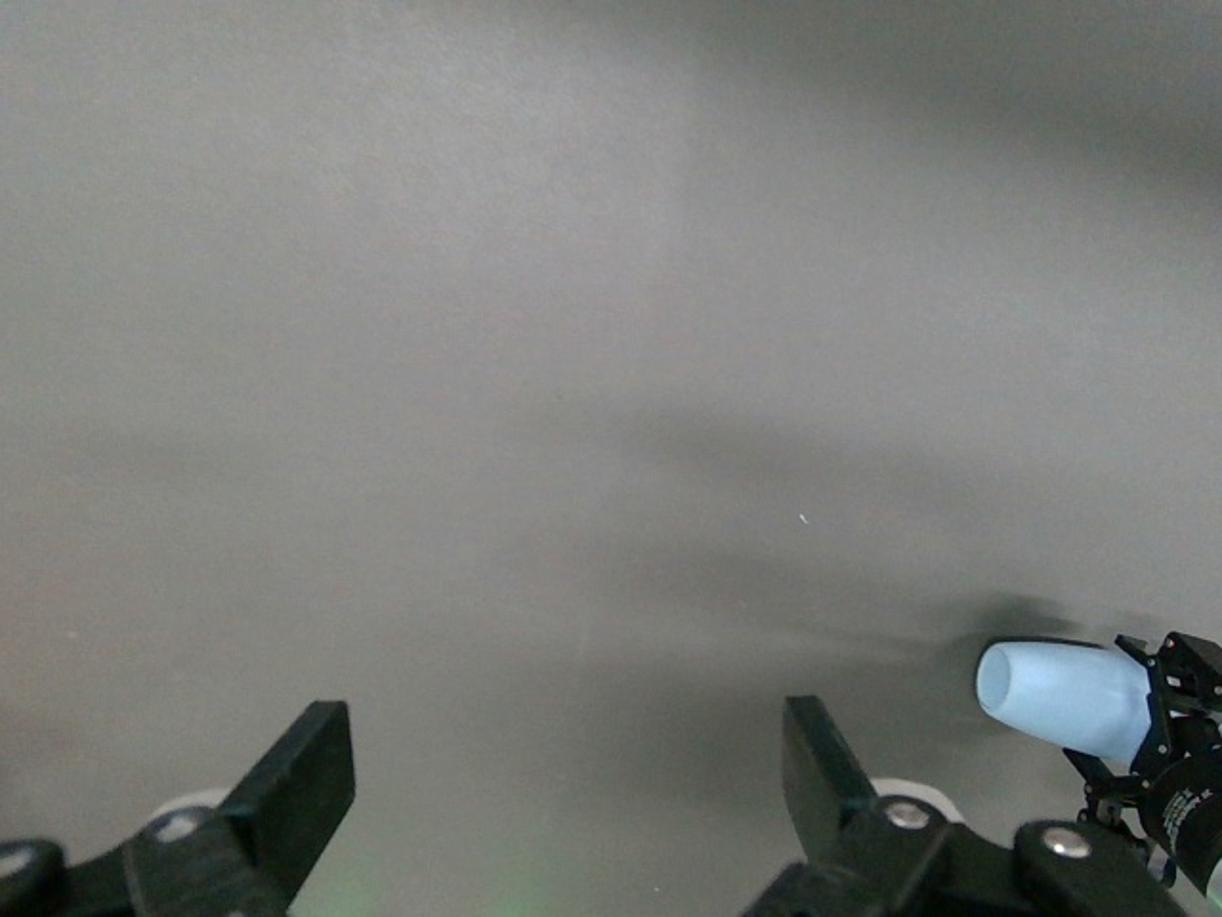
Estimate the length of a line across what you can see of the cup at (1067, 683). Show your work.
True span: about 7.1 cm
Endpoints: (1050, 742), (1079, 645)
Apparent span = sqrt((1079 - 1050)^2 + (742 - 645)^2) = 101 px
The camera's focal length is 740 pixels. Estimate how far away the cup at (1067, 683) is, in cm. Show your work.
Distance = focal length * true span / apparent span = 740 * 7.1 / 101 = 52.0 cm
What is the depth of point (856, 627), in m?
0.550
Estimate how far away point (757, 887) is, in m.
0.621
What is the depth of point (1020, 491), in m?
0.519
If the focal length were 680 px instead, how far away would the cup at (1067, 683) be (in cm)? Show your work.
Distance = focal length * true span / apparent span = 680 * 7.1 / 101 = 47.8 cm
